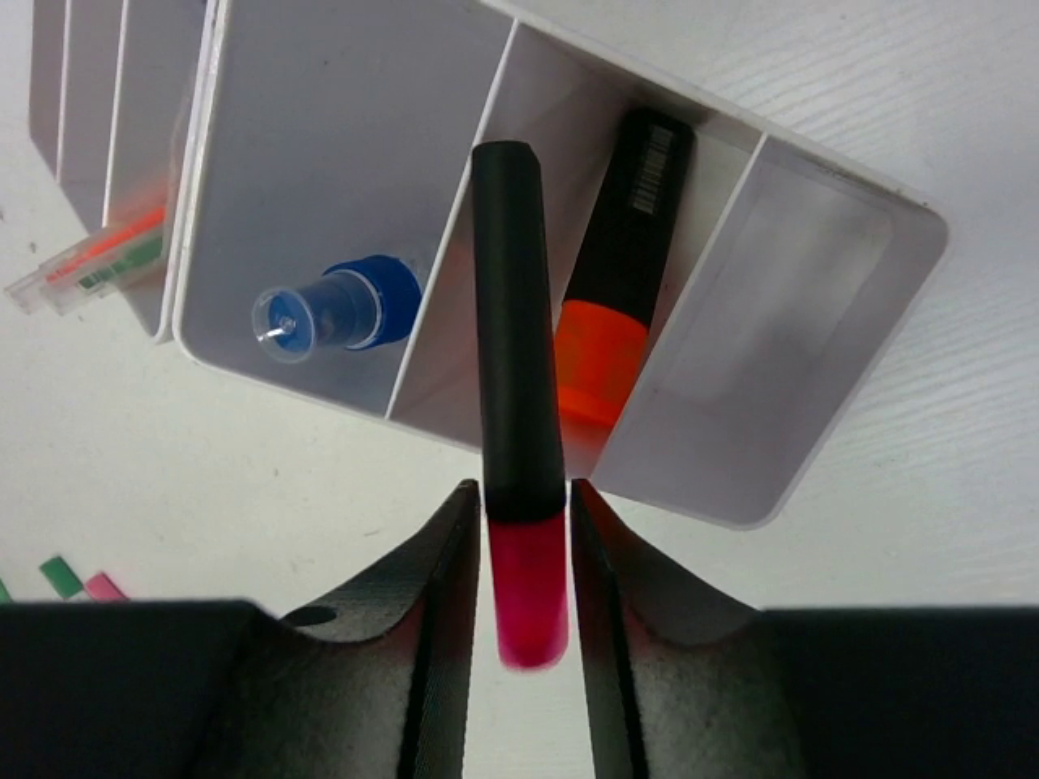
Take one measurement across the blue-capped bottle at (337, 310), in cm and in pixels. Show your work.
True span ≈ 1.9 cm
Edge pixels: (327, 270), (347, 350)
Apparent span = √((347 - 327)² + (350 - 270)²) = 82 px
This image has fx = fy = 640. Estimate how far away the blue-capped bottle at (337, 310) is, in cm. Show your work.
Depth = focal length × true span / apparent span = 640 × 1.9 / 82 = 14.8 cm
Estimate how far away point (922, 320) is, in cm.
21.0
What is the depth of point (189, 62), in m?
0.168
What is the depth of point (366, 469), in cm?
31.4
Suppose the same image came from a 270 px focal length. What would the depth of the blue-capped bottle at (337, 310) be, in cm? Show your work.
Depth = focal length × true span / apparent span = 270 × 1.9 / 82 = 6.3 cm
